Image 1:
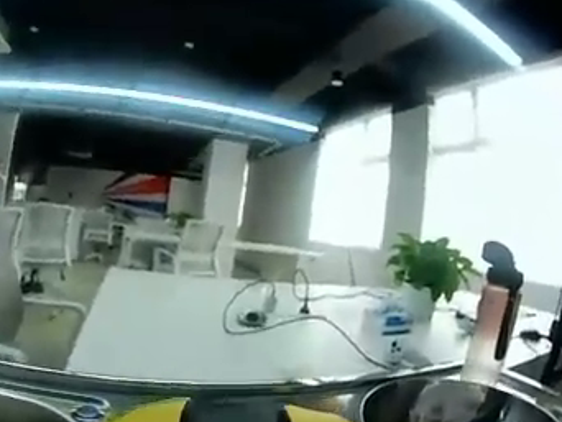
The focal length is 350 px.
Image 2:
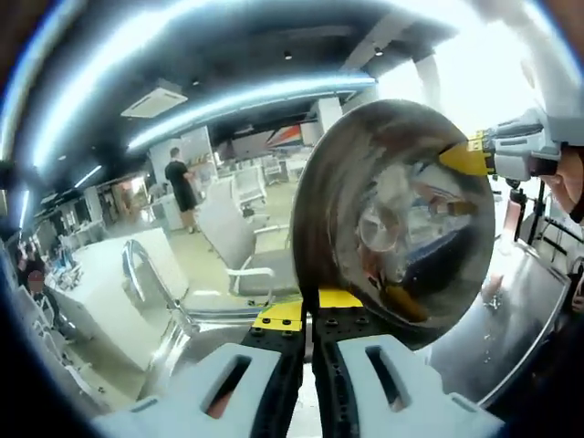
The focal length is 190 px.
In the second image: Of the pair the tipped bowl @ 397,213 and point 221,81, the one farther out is point 221,81.
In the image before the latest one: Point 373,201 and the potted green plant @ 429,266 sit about 3.1 meters from each other.
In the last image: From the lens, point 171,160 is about 3.0 meters away.
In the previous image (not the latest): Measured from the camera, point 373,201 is 4.2 meters away.
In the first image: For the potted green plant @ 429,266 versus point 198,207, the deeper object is point 198,207.
